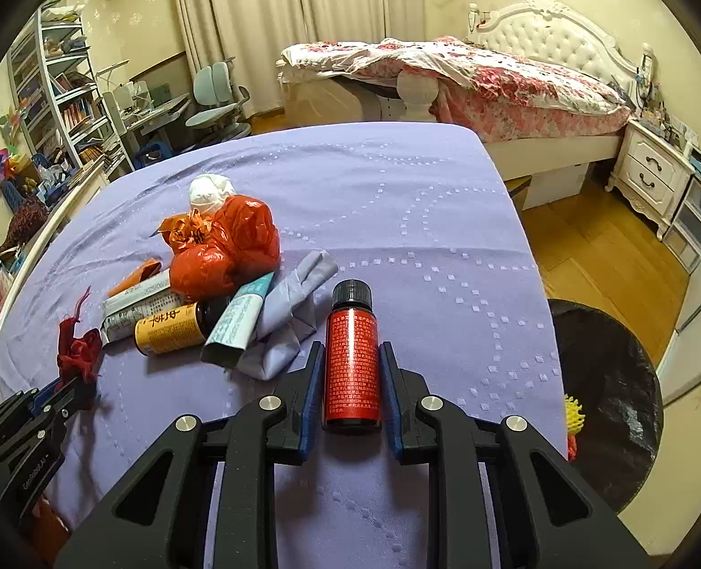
Can you tell how far the spot at (406, 52) is from the camera? Report lengths in cm. Format: JSON
Answer:
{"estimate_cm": 40.8}
How far off is the spot at (579, 396) from whoever took this picture? Report lengths in cm. Format: JSON
Answer:
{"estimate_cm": 23.4}
How far away from the viewer does the spot at (267, 118) sit? Report lengths in cm. Format: JSON
Answer:
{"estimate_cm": 235.6}
How far does the spot at (225, 246) lie from the point of view of this shot? Report lengths in cm. Format: JSON
Answer:
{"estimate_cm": 14.9}
depth check: the spot at (569, 227) beyond the spot at (336, 465)? Format: JSON
Answer:
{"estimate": true}
